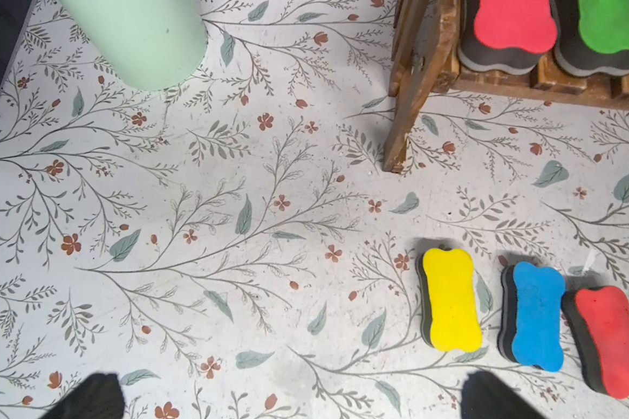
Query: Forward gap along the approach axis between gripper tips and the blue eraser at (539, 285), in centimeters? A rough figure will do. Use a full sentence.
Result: Projected onto the approach axis, the distance from the fingertips to the blue eraser at (539, 285) comes to 15cm.
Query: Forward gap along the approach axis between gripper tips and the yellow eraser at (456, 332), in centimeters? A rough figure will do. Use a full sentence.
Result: Projected onto the approach axis, the distance from the fingertips to the yellow eraser at (456, 332) comes to 13cm.
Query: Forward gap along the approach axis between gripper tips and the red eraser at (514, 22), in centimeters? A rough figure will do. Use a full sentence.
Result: Projected onto the approach axis, the distance from the fingertips to the red eraser at (514, 22) comes to 12cm.
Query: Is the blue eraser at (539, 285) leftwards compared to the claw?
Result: nope
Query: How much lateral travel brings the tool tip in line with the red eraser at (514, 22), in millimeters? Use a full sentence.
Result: Lining my fingers up with the red eraser at (514, 22) takes a sideways move of 109mm right.
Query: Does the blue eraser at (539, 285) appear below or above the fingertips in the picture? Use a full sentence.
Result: In the picture, the blue eraser at (539, 285) is above the fingertips.
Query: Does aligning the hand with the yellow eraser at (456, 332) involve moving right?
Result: yep
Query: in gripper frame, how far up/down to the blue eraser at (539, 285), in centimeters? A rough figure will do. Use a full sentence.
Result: The TCP, moving up or down in the end effector's frame to center on the blue eraser at (539, 285), needs to go 10cm down.
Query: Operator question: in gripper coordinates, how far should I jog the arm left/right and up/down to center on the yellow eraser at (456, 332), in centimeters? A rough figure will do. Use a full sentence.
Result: The sideways and vertical offset from the gripper's axis to the yellow eraser at (456, 332) is 13cm right and 13cm down.
